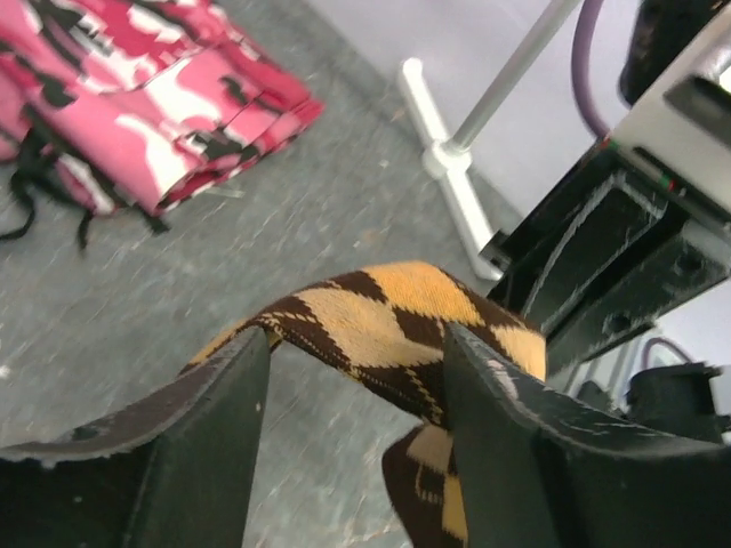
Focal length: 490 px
Q1. At what distance from the camera does point <352, 153> appear? A rough figure will do.
A1. Point <352, 153> sits about 23 in away.

Q2. At what distance from the camera does point <573, 194> appear? A rough figure will do.
A2. Point <573, 194> sits about 8 in away.

Q3. At what distance from the camera does point <87, 292> appear? A rough figure will do.
A3. Point <87, 292> sits about 14 in away.

